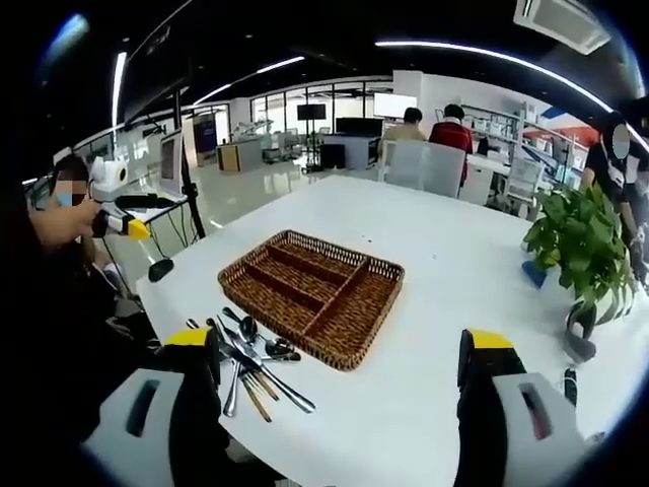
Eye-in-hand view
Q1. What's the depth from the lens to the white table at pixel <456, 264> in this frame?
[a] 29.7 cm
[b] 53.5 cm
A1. [b] 53.5 cm

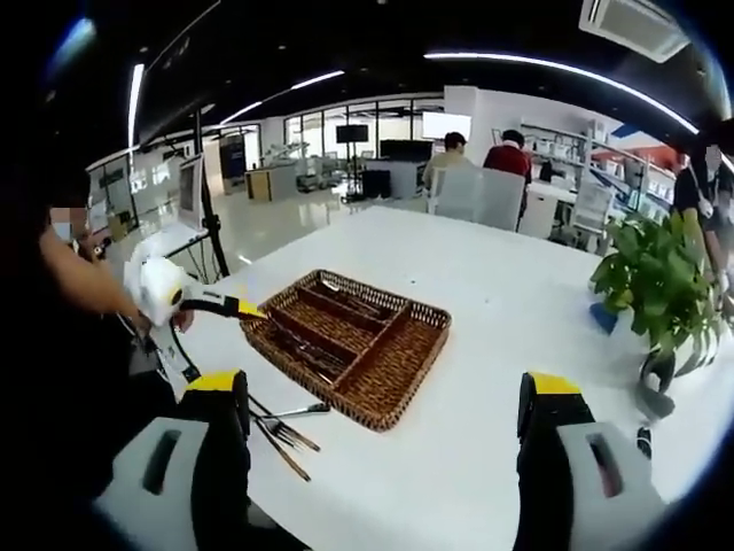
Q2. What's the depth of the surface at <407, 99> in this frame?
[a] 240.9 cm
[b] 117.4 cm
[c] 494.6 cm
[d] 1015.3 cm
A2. [c] 494.6 cm

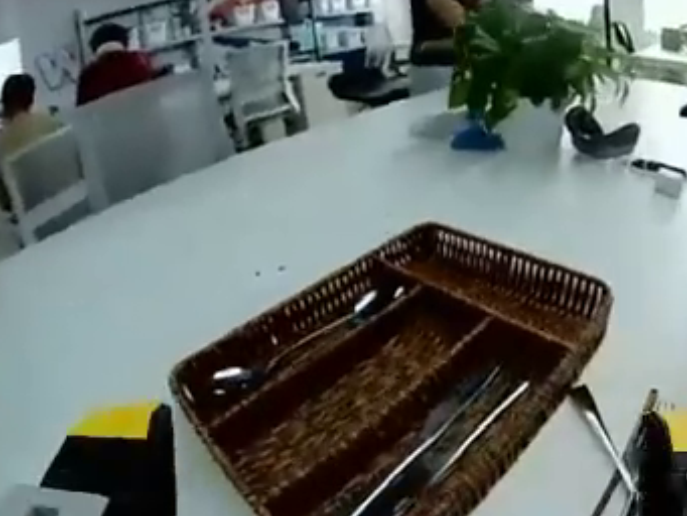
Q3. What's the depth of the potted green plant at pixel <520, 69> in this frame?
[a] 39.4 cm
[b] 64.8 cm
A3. [b] 64.8 cm

